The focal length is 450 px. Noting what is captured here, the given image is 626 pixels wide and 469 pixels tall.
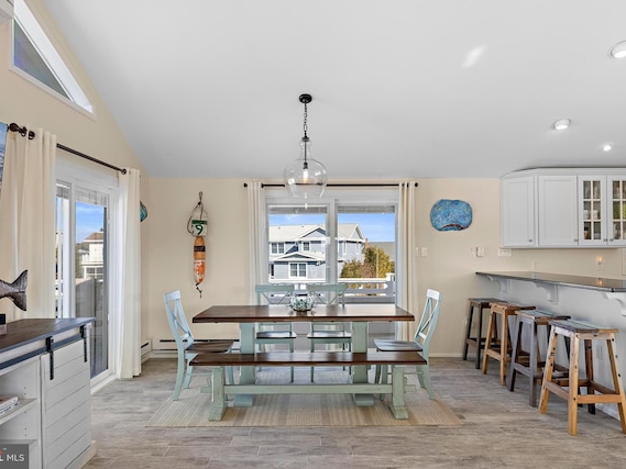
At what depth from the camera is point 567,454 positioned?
2.88 meters

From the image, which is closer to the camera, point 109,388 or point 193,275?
point 109,388

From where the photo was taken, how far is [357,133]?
15.3 feet

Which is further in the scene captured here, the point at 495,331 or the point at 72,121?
the point at 495,331

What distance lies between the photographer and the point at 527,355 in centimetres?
447

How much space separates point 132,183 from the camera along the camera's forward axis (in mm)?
4556

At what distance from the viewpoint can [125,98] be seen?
4.11 meters

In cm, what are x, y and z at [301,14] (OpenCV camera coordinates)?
(-8, -158, 322)

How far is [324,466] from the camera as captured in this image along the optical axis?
272 cm

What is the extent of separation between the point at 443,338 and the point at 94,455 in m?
4.03

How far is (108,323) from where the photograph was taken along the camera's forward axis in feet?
14.9

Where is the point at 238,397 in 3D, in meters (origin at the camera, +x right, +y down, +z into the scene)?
(-0.62, 1.36, 3.73)

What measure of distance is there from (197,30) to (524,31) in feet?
8.00

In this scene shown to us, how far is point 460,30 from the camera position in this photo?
11.0 feet

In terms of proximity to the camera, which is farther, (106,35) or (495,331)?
(495,331)

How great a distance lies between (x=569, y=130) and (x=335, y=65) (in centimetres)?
260

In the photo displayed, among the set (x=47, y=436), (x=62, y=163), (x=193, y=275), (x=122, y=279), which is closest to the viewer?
(x=47, y=436)

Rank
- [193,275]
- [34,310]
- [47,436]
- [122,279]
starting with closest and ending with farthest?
[47,436]
[34,310]
[122,279]
[193,275]

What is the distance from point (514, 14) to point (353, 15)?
114 cm

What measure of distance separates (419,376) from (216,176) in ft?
10.5

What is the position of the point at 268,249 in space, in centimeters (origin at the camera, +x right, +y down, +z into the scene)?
(-55, 19, 560)

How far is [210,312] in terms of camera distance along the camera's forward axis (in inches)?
152

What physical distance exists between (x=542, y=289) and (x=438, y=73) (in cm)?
238
